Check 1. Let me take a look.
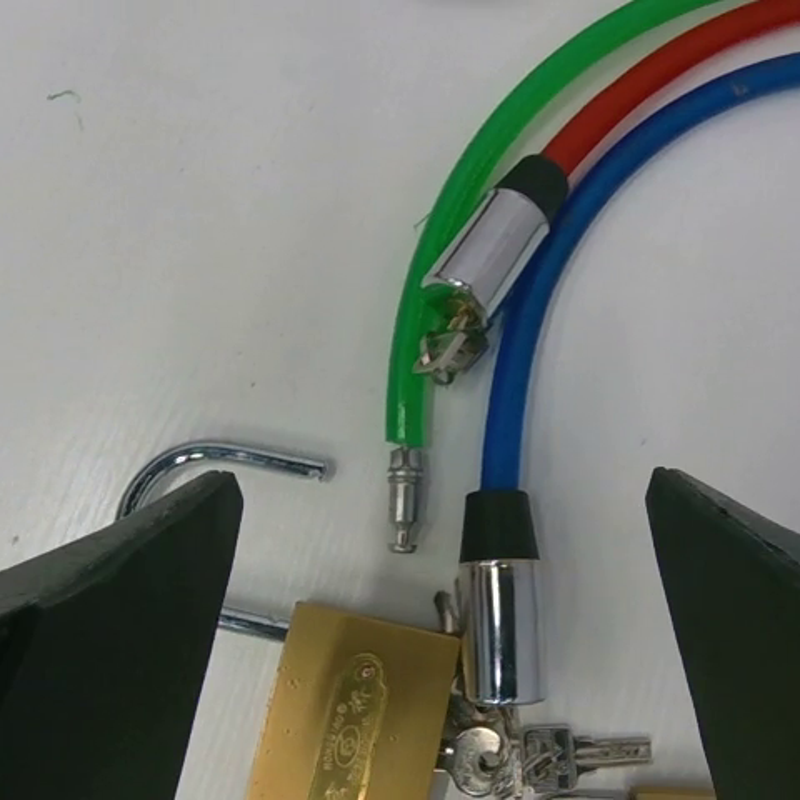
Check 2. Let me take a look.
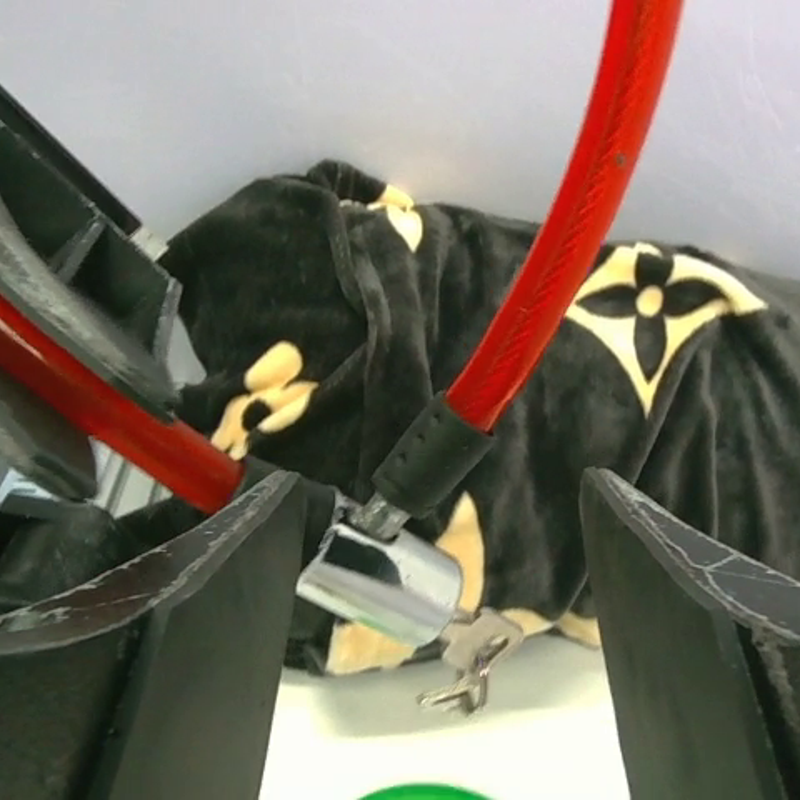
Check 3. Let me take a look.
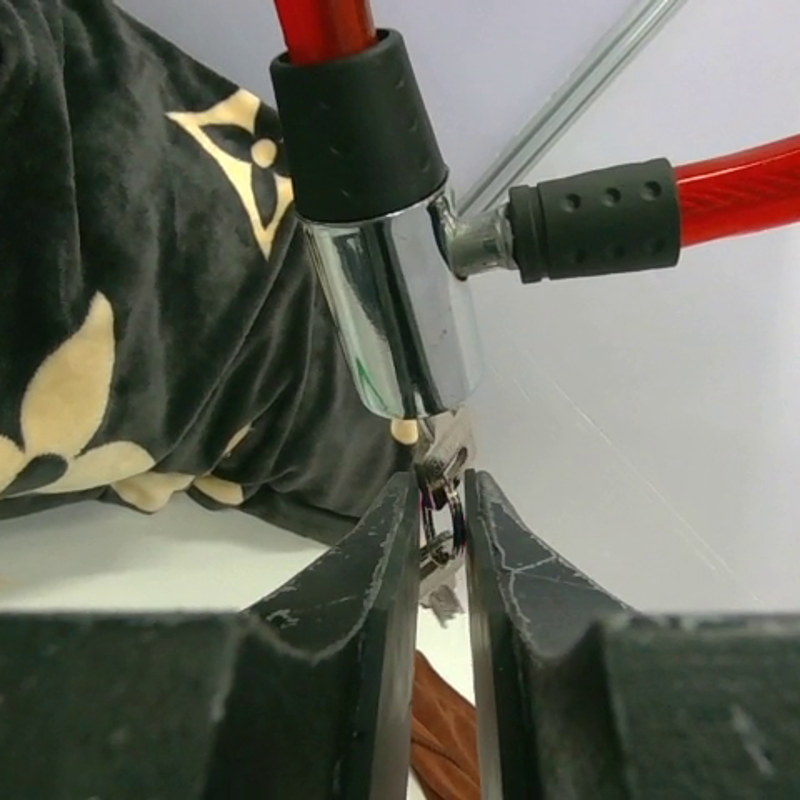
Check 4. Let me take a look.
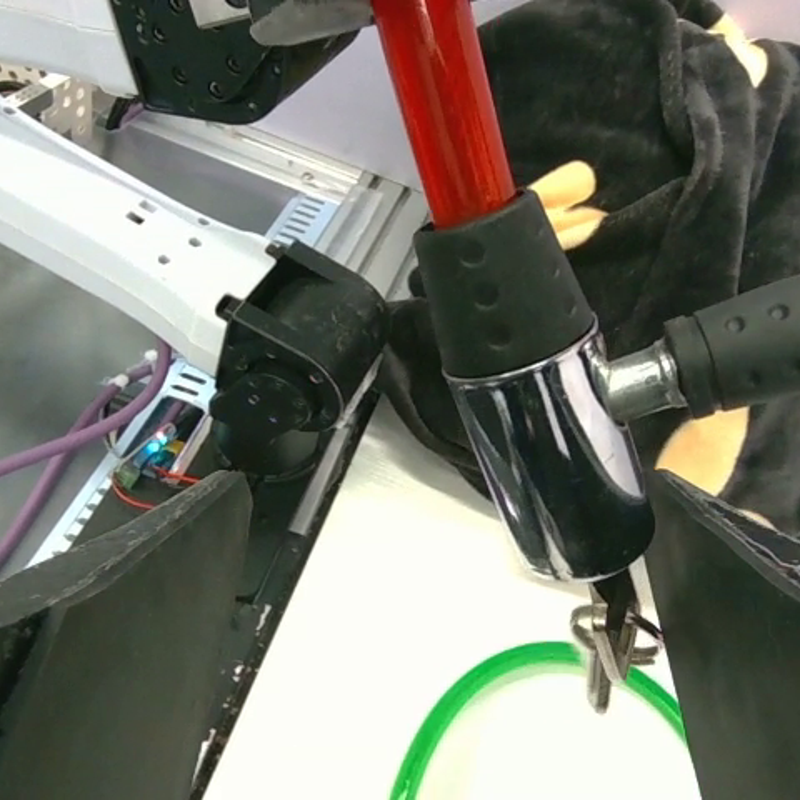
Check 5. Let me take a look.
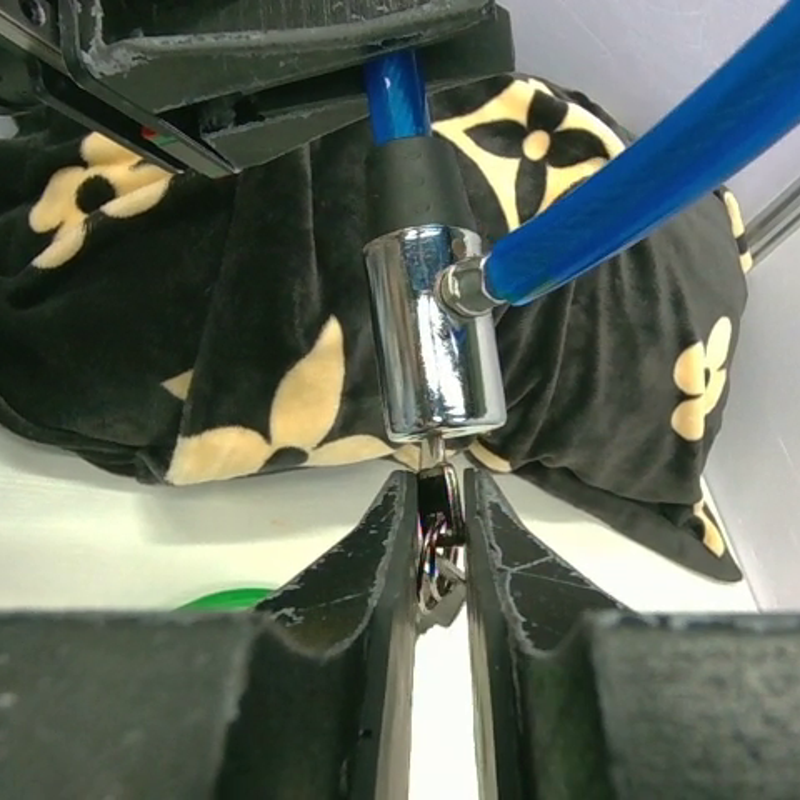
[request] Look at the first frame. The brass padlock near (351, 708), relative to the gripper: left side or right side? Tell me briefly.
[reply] Going by the photo, left.
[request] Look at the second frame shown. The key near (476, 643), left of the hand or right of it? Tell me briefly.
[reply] Right, that's it.
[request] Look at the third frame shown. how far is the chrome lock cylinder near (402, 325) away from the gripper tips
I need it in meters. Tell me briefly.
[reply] 0.044 m.
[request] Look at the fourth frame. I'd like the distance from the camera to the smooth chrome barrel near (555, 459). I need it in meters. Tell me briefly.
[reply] Around 0.105 m.
